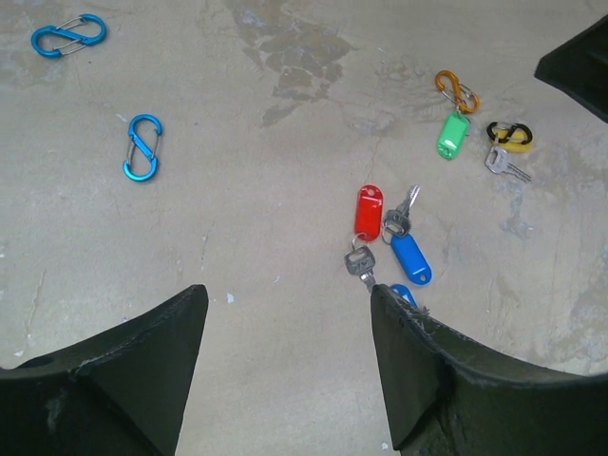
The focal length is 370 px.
Which side would I find the silver key at pixel 359,260 on relative to my fingers, left or right? right
How much farther forward along the approach axis is the silver key at pixel 359,260 than the fingertips, in mm? 103 mm
